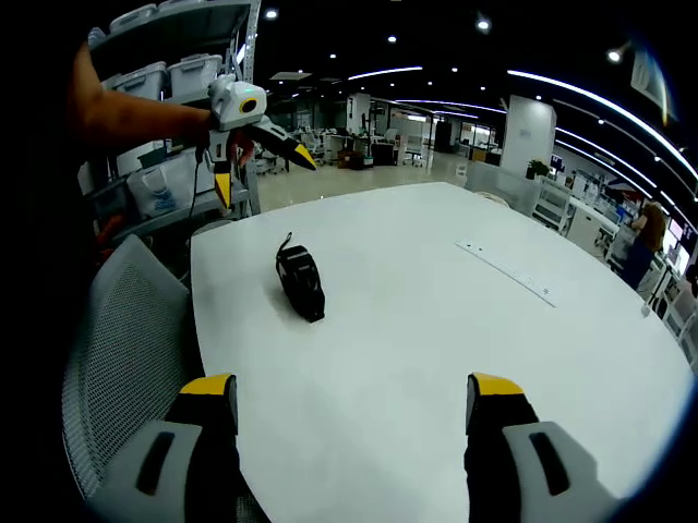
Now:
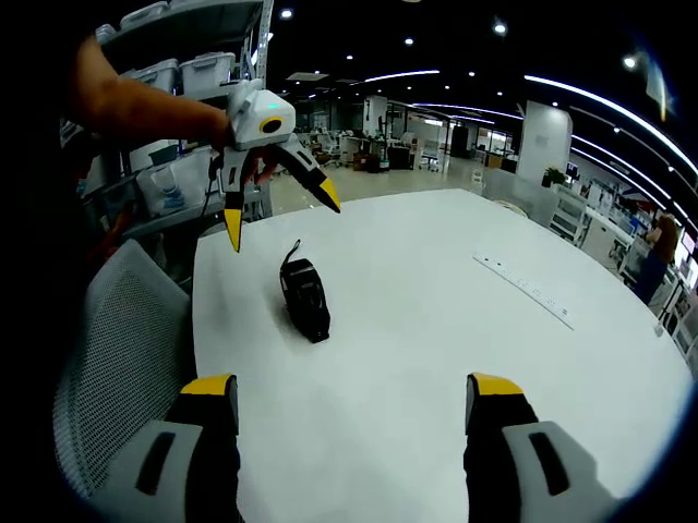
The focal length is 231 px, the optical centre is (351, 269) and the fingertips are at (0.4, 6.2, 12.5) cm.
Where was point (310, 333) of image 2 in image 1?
[307, 313]
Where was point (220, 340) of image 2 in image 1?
[222, 329]
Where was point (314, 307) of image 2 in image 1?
[311, 289]
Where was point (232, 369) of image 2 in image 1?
[232, 368]
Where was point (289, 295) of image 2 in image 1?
[286, 280]
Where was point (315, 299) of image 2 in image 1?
[311, 281]
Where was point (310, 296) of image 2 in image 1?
[307, 278]
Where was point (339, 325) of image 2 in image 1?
[333, 316]
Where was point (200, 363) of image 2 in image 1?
[203, 355]
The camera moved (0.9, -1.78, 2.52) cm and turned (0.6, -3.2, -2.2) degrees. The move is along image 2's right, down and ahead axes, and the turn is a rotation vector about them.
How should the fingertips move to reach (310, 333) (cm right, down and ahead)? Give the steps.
In image 1: (307, 313)
Lens distortion: too large to triangulate
Depth ≈ 29.0 cm
Right of the camera ≈ -5.3 cm
Down from the camera ≈ 8.3 cm
From the fingertips = (right, down, depth) - fingertips = (-5.3, 8.3, 29.0) - (0.4, 6.2, 12.5) = (-5.7, 2.1, 16.5) cm
Between the fingers? no
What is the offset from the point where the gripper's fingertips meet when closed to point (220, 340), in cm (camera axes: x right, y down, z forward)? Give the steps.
In image 1: (222, 329)
Lens distortion: too large to triangulate
Depth ≈ 28.2 cm
Right of the camera ≈ -18.7 cm
Down from the camera ≈ 10.1 cm
From the fingertips = (right, down, depth) - fingertips = (-18.7, 10.1, 28.2) - (0.4, 6.2, 12.5) = (-19.1, 3.9, 15.7) cm
Between the fingers? no
